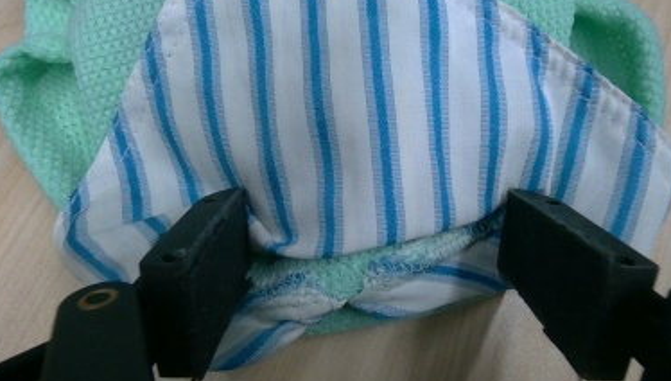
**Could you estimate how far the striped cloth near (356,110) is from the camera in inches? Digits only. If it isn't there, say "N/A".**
3.2

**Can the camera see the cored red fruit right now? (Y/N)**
N

